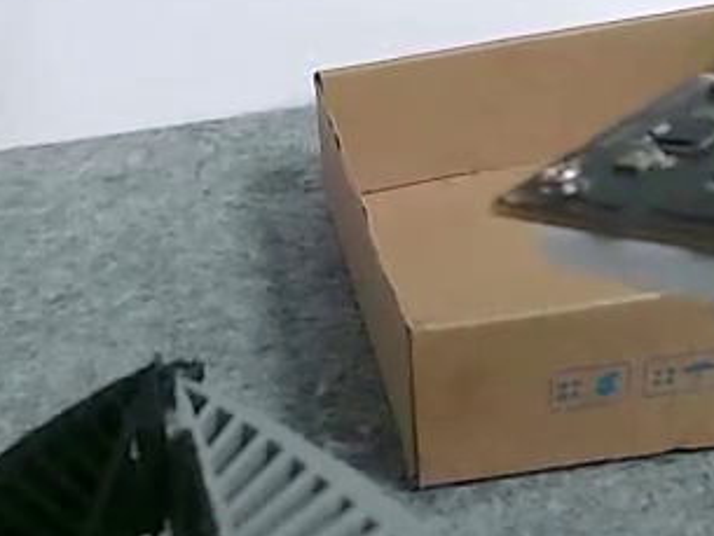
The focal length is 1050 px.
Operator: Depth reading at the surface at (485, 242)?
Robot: It's about 36.7 centimetres away.
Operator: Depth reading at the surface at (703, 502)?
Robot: It's about 26.9 centimetres away.
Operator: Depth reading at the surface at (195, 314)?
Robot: It's about 34.8 centimetres away.
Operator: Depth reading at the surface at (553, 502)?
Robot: It's about 27.2 centimetres away.
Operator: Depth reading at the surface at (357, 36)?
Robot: It's about 45.3 centimetres away.
